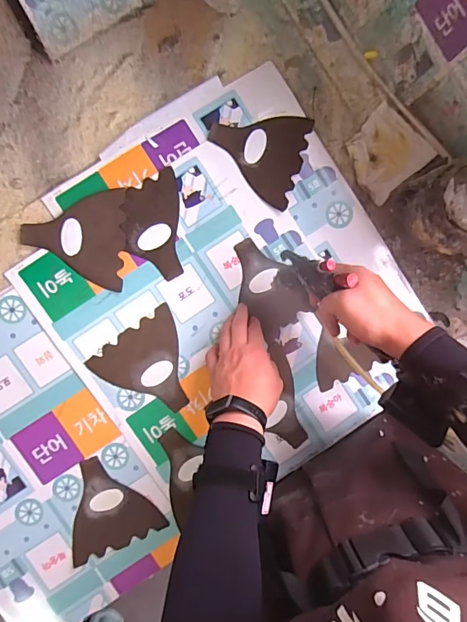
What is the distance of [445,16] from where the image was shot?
0.490 m

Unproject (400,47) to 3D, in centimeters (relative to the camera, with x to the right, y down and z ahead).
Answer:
(22.6, -35.8, 56.4)

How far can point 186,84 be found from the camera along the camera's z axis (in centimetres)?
58.6

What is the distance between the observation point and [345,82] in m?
0.602

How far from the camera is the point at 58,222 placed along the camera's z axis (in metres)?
0.569

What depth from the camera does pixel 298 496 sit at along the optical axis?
0.495 metres

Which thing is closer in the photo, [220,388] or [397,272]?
[220,388]

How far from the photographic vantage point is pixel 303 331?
60.9 centimetres

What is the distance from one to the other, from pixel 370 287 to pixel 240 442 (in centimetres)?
20.9

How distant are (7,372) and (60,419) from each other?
0.328 ft

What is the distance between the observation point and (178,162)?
581 millimetres

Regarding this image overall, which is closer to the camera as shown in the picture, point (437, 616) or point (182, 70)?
point (437, 616)

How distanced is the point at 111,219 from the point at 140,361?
0.664 feet

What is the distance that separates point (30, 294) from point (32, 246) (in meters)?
0.066

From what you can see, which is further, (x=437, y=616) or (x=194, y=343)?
(x=194, y=343)

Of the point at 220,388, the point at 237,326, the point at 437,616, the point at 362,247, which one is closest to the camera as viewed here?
the point at 437,616

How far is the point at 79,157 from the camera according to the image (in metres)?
0.579

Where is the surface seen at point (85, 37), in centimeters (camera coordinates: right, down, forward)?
(-20.3, -37.5, 57.0)

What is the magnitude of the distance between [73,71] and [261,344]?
0.455m

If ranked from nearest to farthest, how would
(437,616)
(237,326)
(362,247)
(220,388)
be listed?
(437,616), (220,388), (237,326), (362,247)

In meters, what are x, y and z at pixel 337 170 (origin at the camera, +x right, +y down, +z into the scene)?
(0.151, -0.203, 0.603)

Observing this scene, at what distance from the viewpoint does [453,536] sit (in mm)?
359

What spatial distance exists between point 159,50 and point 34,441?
1.916 feet
